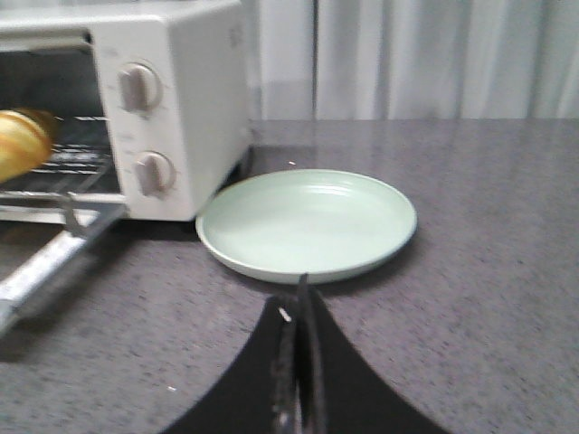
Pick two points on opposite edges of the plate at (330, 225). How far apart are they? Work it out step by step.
Actual size ≈ 19.0 cm
Opposite edges: (196, 229), (416, 222)
Size in pixels = √((416 - 196)² + (229 - 222)²) = 220 px
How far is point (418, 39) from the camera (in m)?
0.68
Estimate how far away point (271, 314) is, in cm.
10.0
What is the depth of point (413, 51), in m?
0.69
